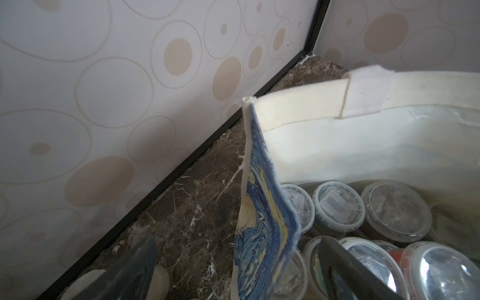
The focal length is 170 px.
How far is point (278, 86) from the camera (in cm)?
54.5
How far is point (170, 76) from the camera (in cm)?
29.9
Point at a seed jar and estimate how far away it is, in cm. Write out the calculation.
Position in the image: (338, 205)
Edge pixels: (315, 211), (363, 202)
Size in pixels = √((363 - 315)² + (211 - 202)²) = 49 px
Physical size ≈ 6.9 cm
Distance = focal length · physical size / size in pixels = 170 · 6.9 / 49 = 23.9 cm
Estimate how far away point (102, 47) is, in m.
0.205
